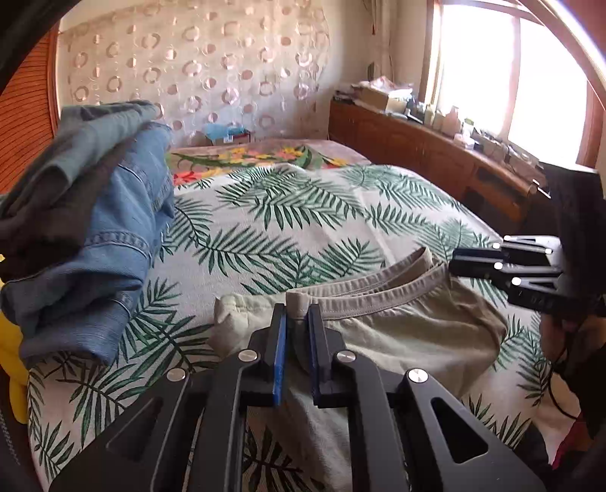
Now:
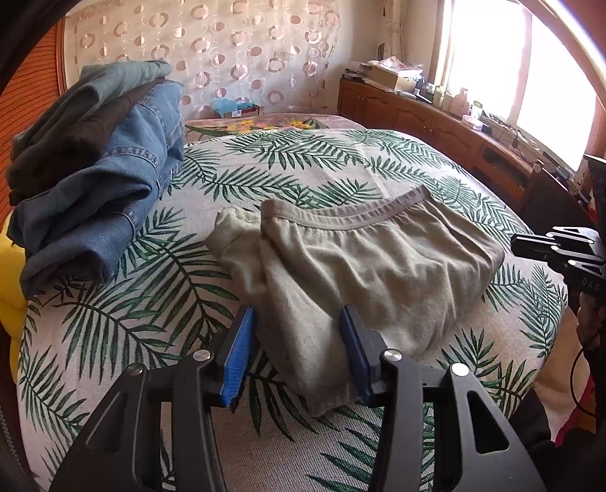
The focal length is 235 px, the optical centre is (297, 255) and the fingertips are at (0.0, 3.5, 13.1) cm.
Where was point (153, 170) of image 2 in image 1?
[141, 258]
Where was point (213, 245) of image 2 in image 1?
[217, 345]
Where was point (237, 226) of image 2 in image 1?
[240, 328]
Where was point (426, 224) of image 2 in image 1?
[442, 309]
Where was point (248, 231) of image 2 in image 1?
[252, 329]
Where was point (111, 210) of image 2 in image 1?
[103, 299]
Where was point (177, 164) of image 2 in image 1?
[167, 222]
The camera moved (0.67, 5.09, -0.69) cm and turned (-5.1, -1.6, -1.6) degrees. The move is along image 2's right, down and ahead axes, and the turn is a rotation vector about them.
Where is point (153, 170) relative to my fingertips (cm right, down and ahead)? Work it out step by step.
Same point in image 1: (141, 258)
Lens distortion: too large to triangulate
Depth by eye ≈ 14.3 cm
Right of the camera ≈ -10.8 cm
Down from the camera ≈ -6.4 cm
From the fingertips = (right, down, depth) − fingertips = (-10.8, -6.4, 14.3) − (0.0, 3.5, 13.1) = (-10.8, -9.9, 1.2) cm
If I closed now, would that point be between the fingertips? no
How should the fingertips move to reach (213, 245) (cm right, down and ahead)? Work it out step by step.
Same point in image 1: (217, 345)
Lens distortion: too large to triangulate
Depth by eye ≈ 14.7 cm
Right of the camera ≈ -5.5 cm
Down from the camera ≈ -0.7 cm
From the fingertips = (right, down, depth) − fingertips = (-5.5, -0.7, 14.7) − (0.0, 3.5, 13.1) = (-5.5, -4.2, 1.6) cm
If I closed now, would that point be between the fingertips? no
